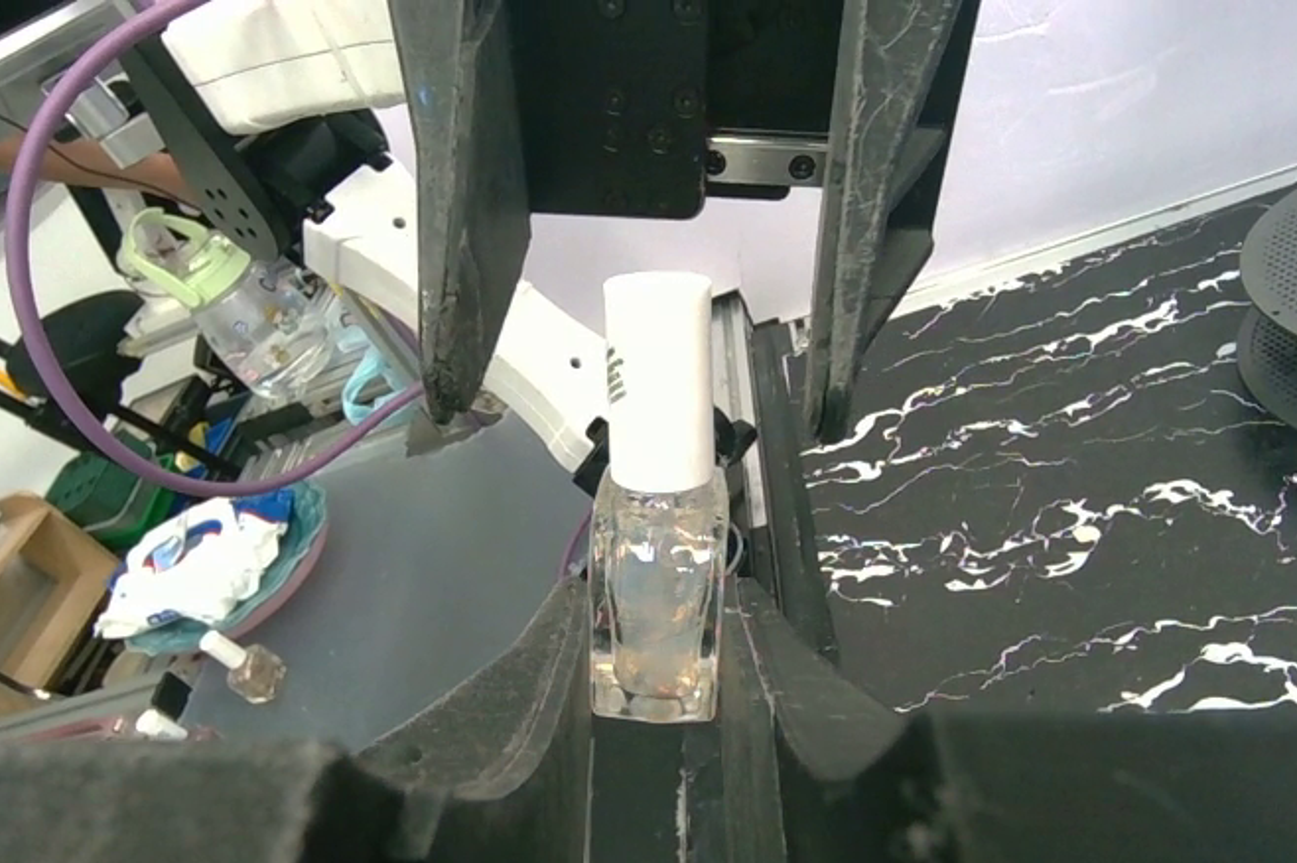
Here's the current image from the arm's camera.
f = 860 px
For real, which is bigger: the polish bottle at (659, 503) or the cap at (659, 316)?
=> the polish bottle
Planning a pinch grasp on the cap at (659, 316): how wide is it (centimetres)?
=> ~1.5 centimetres
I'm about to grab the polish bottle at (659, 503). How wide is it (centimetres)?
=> ~1.9 centimetres
